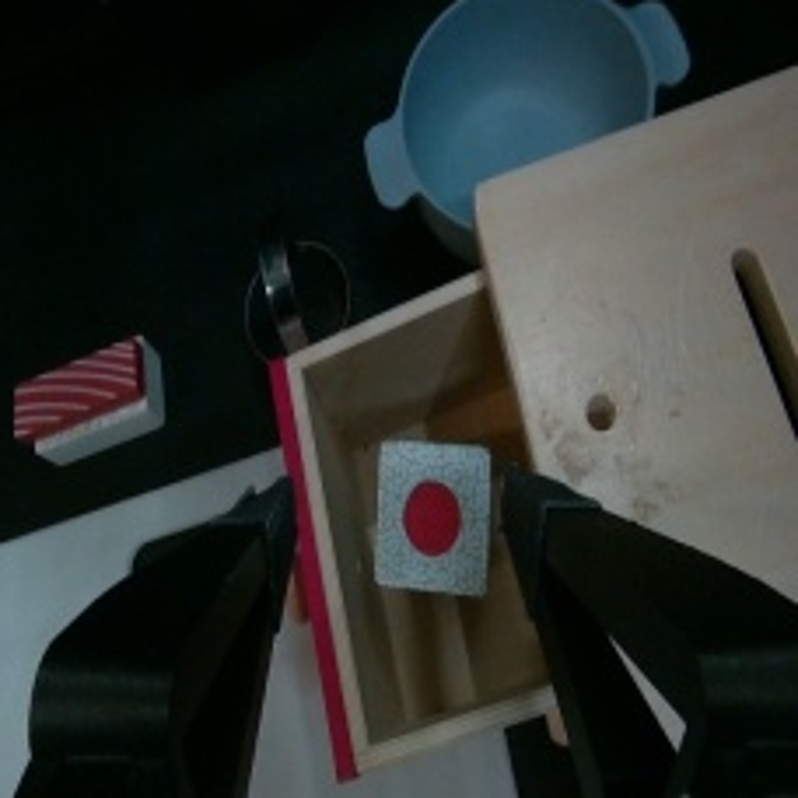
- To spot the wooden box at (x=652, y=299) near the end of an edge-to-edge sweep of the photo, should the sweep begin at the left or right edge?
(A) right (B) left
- (B) left
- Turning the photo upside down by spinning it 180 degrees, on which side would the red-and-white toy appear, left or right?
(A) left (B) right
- (B) right
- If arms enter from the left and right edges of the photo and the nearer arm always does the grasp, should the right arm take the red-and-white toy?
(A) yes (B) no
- (B) no
